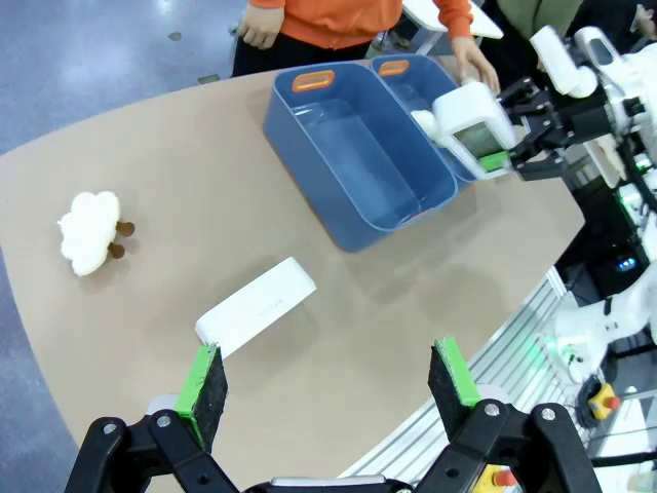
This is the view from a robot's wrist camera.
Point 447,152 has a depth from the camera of 70.2cm.
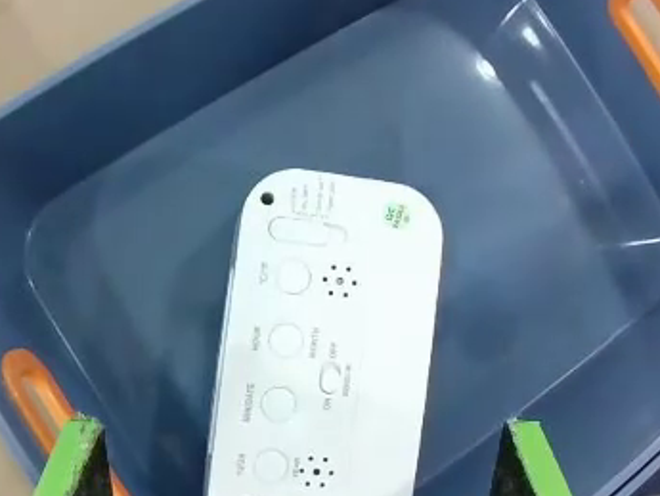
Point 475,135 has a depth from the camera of 30.0cm.
